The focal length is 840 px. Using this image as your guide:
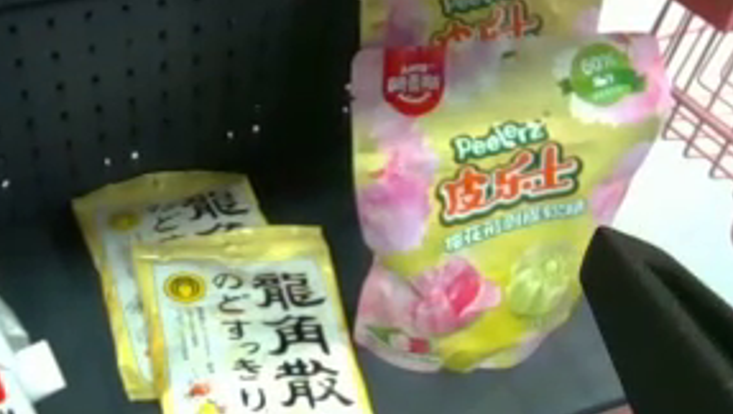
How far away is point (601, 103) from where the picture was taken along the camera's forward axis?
0.486 m

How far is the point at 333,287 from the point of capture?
0.557 metres

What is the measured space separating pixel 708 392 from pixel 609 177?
1.321 feet

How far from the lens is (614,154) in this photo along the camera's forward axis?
0.497 metres

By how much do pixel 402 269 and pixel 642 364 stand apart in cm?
36.5

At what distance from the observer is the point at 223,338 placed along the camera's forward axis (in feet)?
1.652

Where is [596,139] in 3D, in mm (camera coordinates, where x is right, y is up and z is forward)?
(119, 34, 489)

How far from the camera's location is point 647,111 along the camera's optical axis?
492 mm

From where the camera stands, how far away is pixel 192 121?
2.011 feet

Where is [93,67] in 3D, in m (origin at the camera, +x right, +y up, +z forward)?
(-0.182, 0.093, 0.551)

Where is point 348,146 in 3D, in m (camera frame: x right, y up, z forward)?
(-0.017, 0.046, 0.691)

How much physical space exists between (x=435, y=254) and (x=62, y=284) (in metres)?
0.252

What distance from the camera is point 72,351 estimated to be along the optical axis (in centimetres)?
50.9

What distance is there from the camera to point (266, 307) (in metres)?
0.531

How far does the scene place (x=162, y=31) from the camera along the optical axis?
562mm

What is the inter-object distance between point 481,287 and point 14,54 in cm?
32.4

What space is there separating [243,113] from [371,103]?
0.195 m

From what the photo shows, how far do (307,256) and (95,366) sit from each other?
0.160m
